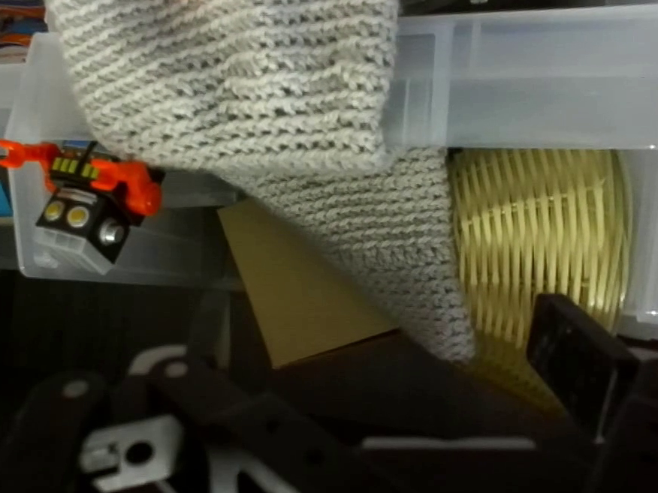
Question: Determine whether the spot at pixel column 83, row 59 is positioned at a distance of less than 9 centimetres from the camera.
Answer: No.

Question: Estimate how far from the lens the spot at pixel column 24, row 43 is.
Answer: Approximately 44.3 centimetres.

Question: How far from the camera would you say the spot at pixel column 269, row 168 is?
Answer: Approximately 22.1 centimetres.

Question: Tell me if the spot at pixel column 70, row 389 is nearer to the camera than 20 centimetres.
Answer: Yes.

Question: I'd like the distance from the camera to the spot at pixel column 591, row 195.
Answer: Approximately 22.7 centimetres.

